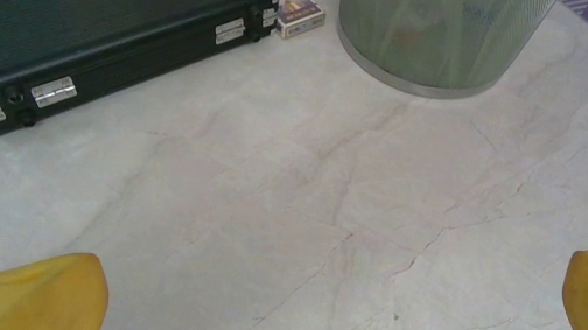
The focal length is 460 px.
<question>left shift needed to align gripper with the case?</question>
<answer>Yes.</answer>
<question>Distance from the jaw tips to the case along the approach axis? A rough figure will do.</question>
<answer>Approximately 34 cm.</answer>
